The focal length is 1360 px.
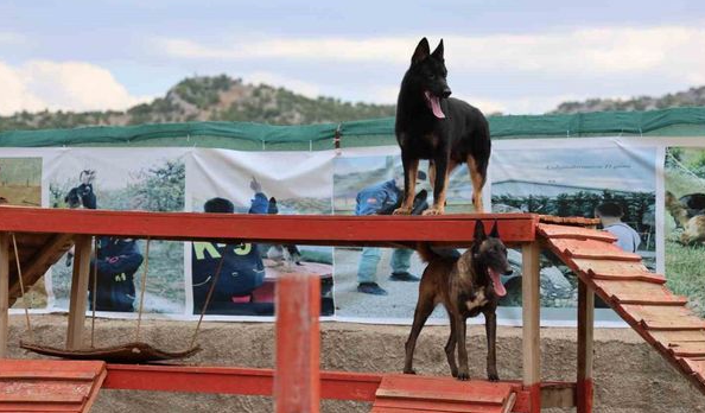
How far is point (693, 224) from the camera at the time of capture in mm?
11802

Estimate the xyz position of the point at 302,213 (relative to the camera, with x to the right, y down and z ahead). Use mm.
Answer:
(-477, 62, 12806)

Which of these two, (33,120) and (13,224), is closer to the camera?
(13,224)

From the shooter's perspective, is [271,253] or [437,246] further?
[271,253]

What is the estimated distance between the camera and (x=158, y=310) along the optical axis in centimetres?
1314

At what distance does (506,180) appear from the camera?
40.3 feet

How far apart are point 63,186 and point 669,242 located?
5.92 metres

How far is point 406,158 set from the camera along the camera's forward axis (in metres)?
9.34

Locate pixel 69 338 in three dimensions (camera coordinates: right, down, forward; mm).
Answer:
(-2336, 1092, 11192)

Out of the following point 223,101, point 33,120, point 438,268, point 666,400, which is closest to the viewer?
point 438,268

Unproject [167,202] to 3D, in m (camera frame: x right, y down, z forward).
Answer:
(-1.80, -0.04, 13.24)

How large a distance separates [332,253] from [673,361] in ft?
16.9

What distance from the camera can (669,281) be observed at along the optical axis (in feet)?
38.8

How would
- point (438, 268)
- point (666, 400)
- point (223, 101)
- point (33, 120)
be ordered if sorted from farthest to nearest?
1. point (223, 101)
2. point (33, 120)
3. point (666, 400)
4. point (438, 268)

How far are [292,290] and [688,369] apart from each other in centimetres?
468

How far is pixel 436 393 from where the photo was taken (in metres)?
8.87

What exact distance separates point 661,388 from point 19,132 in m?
6.76

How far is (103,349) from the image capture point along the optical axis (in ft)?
32.4

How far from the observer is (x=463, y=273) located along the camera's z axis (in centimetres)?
904

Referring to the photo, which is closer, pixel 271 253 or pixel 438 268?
pixel 438 268

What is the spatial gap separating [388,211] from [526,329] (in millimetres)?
3797

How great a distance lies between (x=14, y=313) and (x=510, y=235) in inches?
257

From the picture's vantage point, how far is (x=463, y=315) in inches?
358
